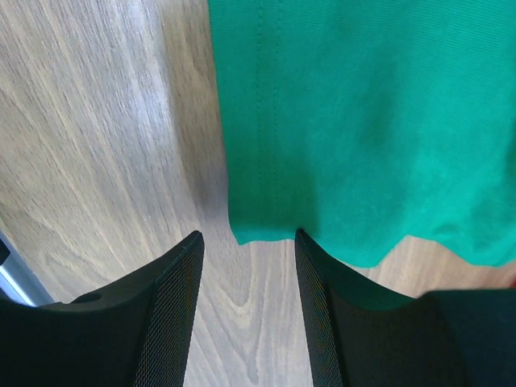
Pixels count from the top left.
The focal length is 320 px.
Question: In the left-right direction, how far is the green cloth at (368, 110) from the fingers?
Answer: 5.0cm to the right.

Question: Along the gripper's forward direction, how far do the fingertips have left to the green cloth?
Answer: 2.8cm.

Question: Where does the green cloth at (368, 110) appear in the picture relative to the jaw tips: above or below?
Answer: Above.

